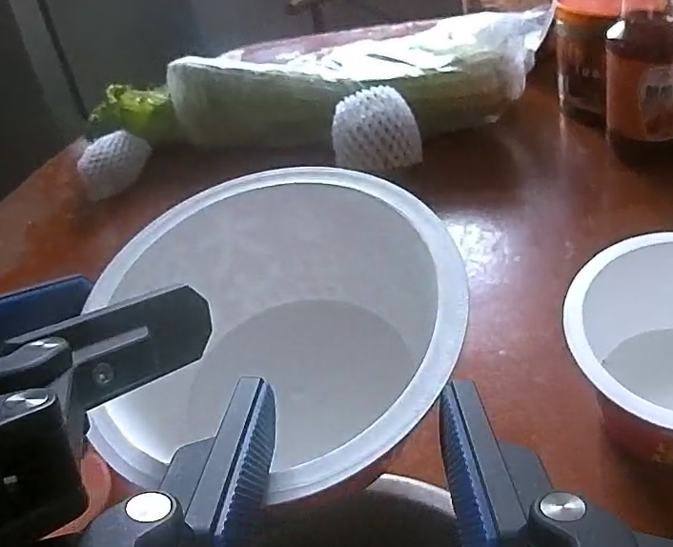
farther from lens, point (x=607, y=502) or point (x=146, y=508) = point (x=607, y=502)
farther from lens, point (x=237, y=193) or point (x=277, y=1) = point (x=277, y=1)
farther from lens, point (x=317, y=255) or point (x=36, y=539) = point (x=317, y=255)
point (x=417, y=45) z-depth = 433 millimeters
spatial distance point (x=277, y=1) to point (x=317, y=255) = 1355 millimeters
